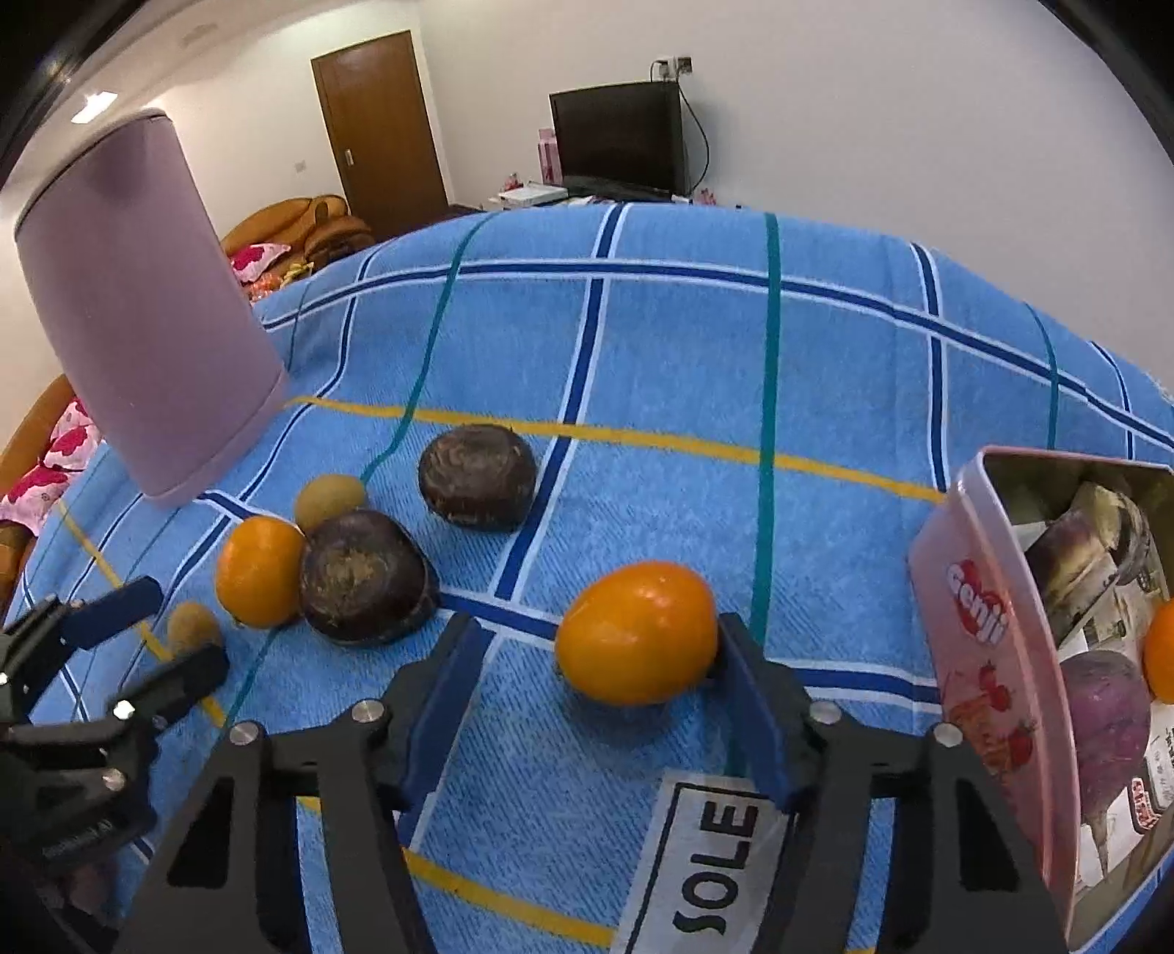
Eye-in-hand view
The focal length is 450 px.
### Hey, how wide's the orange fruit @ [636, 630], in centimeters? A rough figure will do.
Something like 4cm.

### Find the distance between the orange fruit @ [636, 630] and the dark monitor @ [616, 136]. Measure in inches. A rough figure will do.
Just about 73in.

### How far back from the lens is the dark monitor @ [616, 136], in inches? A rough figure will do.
Close to 51in.

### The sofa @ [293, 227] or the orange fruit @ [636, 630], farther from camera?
The sofa, by depth.

